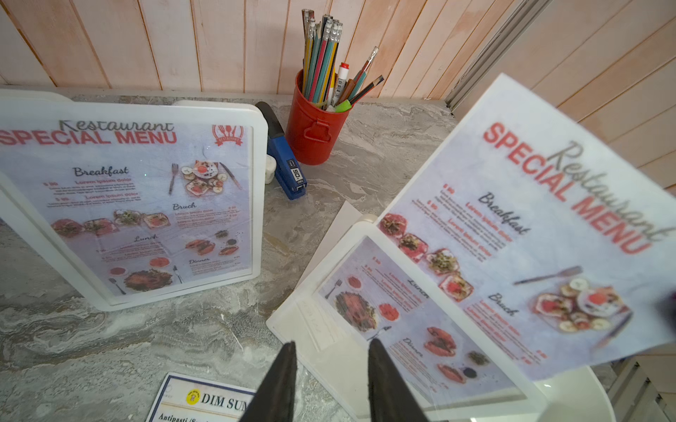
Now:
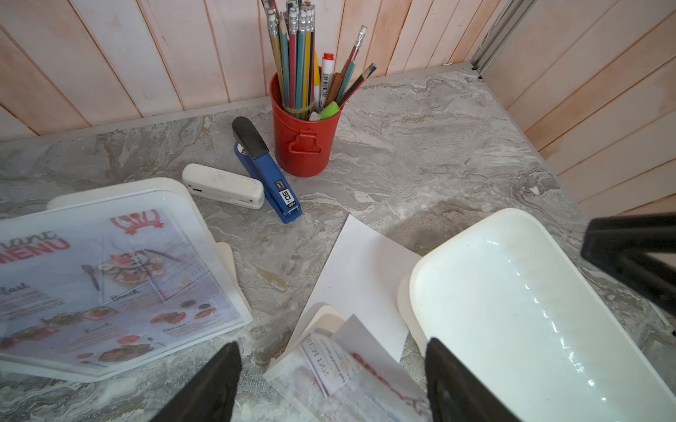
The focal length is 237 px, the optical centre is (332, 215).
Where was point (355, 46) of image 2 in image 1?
[368, 61]
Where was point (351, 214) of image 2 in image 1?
[347, 201]
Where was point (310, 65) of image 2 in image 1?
[330, 69]
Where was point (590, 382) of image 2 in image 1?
hidden
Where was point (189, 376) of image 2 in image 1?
[196, 317]
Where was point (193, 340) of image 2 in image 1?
[205, 283]
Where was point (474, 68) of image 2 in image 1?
[448, 106]
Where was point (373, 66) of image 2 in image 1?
[382, 77]
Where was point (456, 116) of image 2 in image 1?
[433, 138]
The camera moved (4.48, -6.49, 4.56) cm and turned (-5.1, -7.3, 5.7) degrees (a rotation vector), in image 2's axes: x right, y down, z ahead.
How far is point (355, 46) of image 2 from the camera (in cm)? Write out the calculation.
In image 1: (368, 61)
Lens distortion: small, but non-square pixels can throw off triangulation
Estimated depth ≈ 26.4 cm
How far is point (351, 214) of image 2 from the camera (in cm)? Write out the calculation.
In image 1: (347, 201)
Lens distortion: small
Without the rotation = (347, 201) rotated by (5.1, 7.3, -5.7) degrees = (375, 176)
Disparity in y = 176 − 214 = -38 px
Pixels from centre = 176 − 215 = -39 px
Depth = (focal length × move down − pixels from centre × move ahead) ÷ disparity = (237 × (-6.49) − (-39) × 4.56) ÷ (-38) = (-1538.13 − (-177.84)) ÷ (-38) = -1360.29 ÷ (-38) = 35.8 cm
